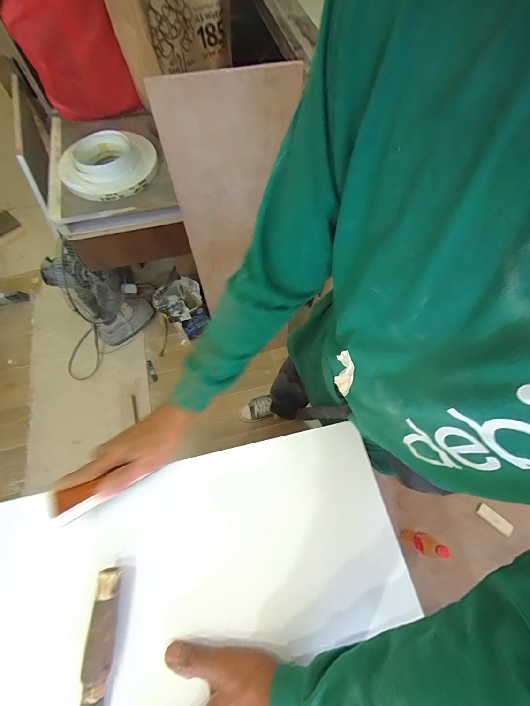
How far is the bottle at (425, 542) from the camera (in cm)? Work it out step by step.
Endpoints: (401, 530), (448, 558)
True span: about 15.6 cm
Apparent span = sqrt((448 - 401)^2 + (558 - 530)^2) = 55 px
Focal length: about 280 px
Depth = focal length * true span / apparent span = 280 * 15.6 / 55 = 79.4 cm
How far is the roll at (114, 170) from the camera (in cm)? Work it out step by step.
Endpoints: (57, 165), (159, 165)
True span: about 29.1 cm
Apparent span = 159 - 57 = 102 px
Depth = focal length * true span / apparent span = 280 * 29.1 / 102 = 79.9 cm
